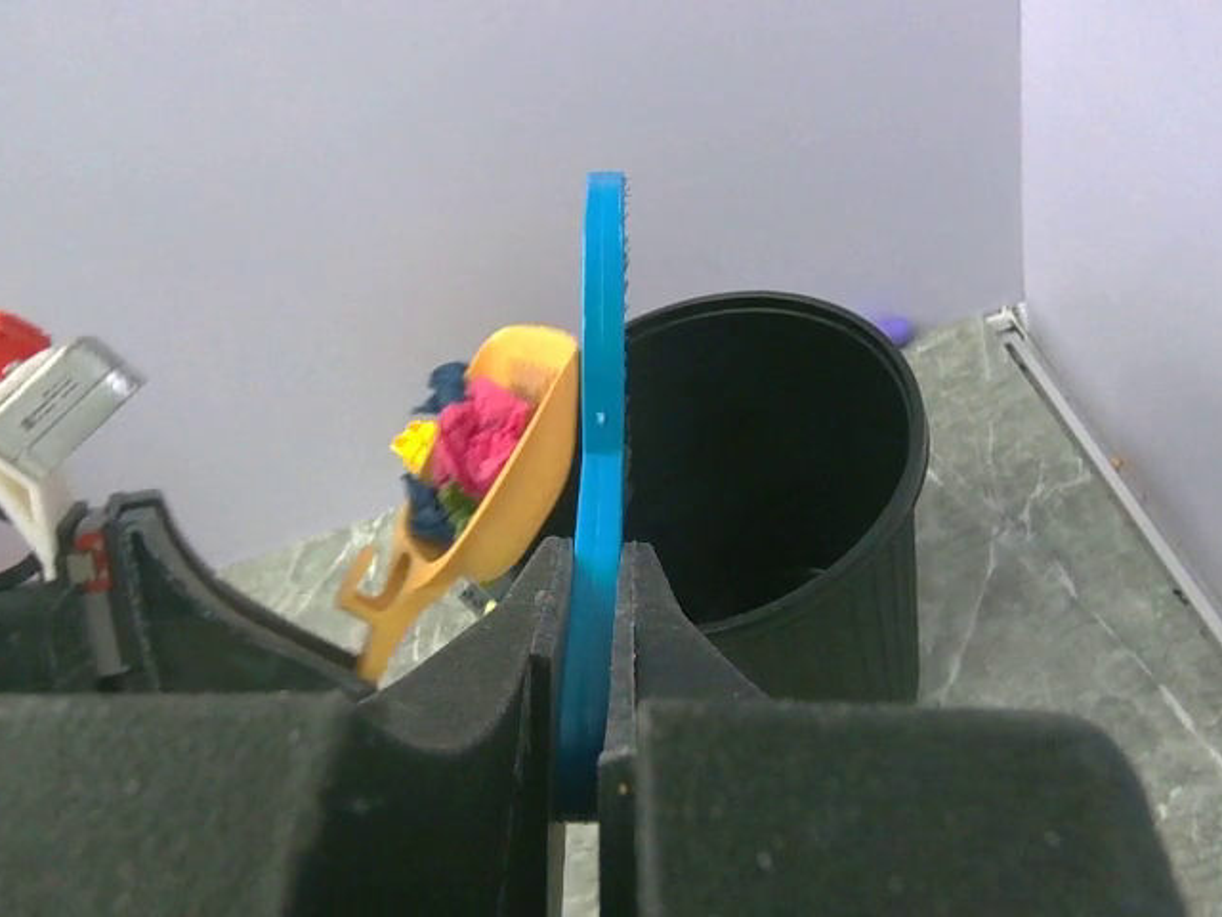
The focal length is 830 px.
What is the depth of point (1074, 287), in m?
0.675
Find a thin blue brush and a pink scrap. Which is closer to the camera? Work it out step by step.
Thin blue brush: pixel (596, 539), depth ≈ 13.7 cm
Pink scrap: pixel (478, 421), depth ≈ 33.3 cm
Comparison: 13.7 < 33.3
Closer to the camera: thin blue brush
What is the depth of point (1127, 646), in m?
0.556
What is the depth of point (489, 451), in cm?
32.0
